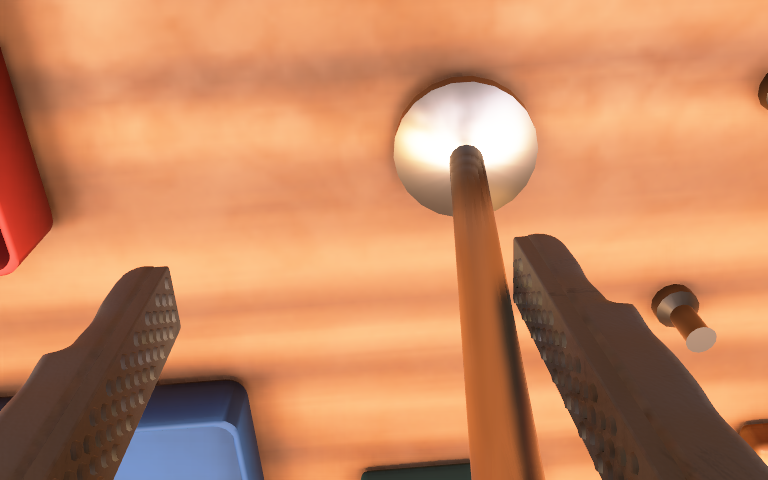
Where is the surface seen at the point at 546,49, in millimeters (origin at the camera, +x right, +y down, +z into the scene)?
(58, -67, 247)

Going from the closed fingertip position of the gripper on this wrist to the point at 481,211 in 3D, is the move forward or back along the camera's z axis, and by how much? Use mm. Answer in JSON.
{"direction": "forward", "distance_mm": 27}

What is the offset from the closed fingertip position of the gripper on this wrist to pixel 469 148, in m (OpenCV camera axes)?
(0.039, -0.042, 0.072)

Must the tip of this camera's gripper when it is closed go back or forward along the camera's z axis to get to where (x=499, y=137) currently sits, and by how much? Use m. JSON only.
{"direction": "forward", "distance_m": 0.076}

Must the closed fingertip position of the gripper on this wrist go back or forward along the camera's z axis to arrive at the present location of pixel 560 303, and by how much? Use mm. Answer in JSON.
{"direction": "back", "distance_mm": 35}

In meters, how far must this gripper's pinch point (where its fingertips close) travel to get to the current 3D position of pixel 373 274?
0.12

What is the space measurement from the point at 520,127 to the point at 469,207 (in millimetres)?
61

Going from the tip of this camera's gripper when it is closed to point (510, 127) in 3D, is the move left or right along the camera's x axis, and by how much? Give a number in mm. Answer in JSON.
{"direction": "right", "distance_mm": 54}

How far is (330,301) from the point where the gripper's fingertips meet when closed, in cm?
12.5

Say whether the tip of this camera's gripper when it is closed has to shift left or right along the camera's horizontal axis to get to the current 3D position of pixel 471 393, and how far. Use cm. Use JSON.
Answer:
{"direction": "right", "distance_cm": 2.6}

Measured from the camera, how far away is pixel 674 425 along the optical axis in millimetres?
96

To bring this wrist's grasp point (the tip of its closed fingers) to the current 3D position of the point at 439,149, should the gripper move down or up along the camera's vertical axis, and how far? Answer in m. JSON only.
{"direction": "up", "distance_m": 0.042}

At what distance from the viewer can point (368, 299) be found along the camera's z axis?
291mm

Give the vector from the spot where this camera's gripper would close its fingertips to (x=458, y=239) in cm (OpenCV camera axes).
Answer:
(2.9, -1.0, 1.9)

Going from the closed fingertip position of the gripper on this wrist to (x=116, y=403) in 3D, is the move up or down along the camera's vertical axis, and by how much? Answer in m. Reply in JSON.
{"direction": "down", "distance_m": 0.018}

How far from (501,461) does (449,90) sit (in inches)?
6.17

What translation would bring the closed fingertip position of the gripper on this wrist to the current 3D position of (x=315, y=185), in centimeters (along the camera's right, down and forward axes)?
(-1.7, -3.1, 9.9)

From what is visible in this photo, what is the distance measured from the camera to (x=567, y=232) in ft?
0.92

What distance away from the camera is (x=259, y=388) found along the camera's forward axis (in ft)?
1.01
